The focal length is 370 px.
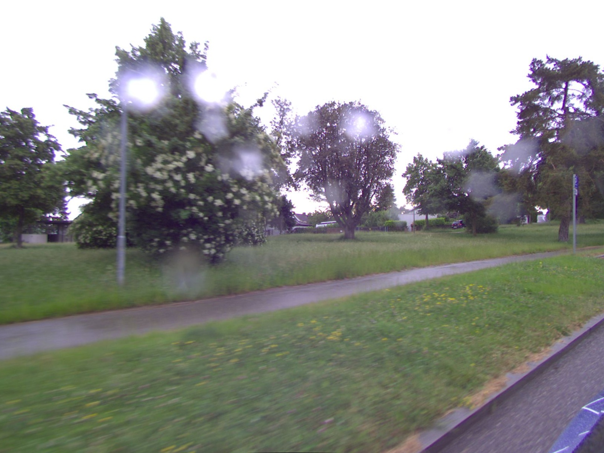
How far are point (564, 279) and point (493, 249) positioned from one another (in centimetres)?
938

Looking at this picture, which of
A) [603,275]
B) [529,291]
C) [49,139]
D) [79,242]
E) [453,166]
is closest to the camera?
[529,291]

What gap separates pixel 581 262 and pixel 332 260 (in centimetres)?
741

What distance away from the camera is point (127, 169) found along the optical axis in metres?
8.07

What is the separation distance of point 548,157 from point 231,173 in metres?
27.3

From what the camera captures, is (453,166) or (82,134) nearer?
(82,134)

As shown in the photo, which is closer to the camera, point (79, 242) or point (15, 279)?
point (15, 279)

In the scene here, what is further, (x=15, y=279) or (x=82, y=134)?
(x=82, y=134)

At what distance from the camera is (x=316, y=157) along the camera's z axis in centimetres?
2892

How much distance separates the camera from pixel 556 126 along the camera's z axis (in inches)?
1015

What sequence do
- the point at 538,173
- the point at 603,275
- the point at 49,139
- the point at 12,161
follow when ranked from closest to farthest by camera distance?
the point at 603,275
the point at 12,161
the point at 49,139
the point at 538,173

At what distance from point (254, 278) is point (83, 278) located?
3.54 meters

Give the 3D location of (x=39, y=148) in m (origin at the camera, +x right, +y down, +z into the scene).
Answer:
(-18.03, -5.17, 25.27)

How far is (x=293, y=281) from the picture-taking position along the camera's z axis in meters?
8.92

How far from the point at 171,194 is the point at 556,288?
8178 millimetres

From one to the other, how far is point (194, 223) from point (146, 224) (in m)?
1.27

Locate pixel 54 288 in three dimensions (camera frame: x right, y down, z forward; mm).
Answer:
(-4137, 990, 6183)

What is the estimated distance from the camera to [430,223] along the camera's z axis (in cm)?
5876

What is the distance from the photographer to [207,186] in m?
9.49

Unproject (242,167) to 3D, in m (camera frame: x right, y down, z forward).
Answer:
(-1.57, -1.49, 9.82)

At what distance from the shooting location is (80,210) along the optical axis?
40.5 ft

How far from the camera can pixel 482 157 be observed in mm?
35494

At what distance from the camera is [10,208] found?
1031 inches
